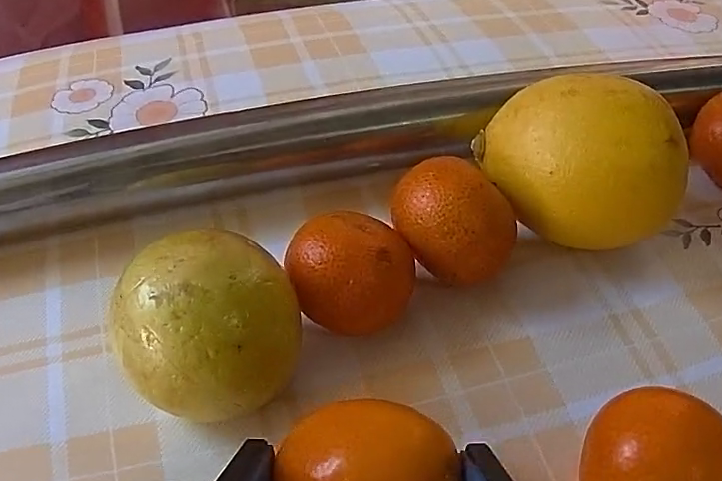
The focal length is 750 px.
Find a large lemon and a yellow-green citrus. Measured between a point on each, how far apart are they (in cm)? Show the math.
Large lemon: at (586, 162), depth ≈ 19.9 cm
Yellow-green citrus: at (204, 338), depth ≈ 16.7 cm
Offset across the image ≈ 10.8 cm
Depth offset = 19.9 − 16.7 = 3.2 cm
Straight-line distance = √(offset across the image² + depth offset²) = √(10.8² + 3.2²) = 11.3 cm
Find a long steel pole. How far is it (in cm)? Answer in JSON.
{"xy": [273, 174], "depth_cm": 23.6}
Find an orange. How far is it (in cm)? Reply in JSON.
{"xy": [366, 473], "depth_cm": 13.7}
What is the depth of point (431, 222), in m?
0.201
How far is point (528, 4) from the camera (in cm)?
35.3
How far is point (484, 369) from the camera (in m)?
0.202
